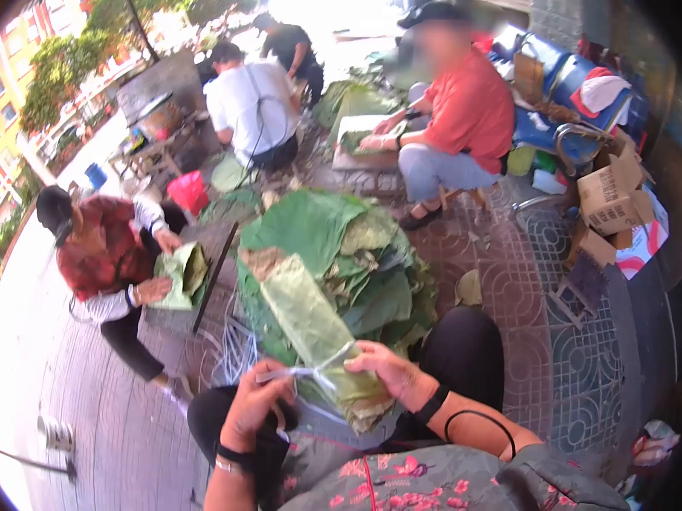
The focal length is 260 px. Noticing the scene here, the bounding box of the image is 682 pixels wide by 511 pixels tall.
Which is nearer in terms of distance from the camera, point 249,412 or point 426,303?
point 249,412

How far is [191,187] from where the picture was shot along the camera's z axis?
140.4cm

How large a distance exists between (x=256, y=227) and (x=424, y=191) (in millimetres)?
611

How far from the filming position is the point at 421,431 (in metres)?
0.350

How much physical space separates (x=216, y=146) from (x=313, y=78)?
3.320ft

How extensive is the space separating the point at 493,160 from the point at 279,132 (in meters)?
0.972

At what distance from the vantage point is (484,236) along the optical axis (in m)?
1.114

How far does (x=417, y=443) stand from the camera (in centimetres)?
33.1

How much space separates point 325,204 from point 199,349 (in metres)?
0.863

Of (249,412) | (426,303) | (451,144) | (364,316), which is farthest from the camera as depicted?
(426,303)

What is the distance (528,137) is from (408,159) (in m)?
0.612

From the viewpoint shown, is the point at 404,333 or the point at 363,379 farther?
the point at 404,333

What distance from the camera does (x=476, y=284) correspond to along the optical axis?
38.16 inches

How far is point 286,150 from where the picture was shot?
129.7 centimetres

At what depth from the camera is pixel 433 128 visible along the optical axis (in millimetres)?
800

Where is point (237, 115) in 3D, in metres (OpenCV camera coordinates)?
(-0.464, -0.644, 1.009)

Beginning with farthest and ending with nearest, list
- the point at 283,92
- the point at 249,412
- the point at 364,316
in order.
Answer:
the point at 283,92 > the point at 364,316 > the point at 249,412

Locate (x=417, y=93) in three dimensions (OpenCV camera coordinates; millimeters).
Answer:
(392, -810, 1092)

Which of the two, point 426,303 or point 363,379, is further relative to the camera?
point 426,303

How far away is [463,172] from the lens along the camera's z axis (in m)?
0.893

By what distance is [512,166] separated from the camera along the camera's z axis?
1.274 m

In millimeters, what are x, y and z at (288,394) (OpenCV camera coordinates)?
(-80, 218, 365)

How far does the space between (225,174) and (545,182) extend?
2.067 meters
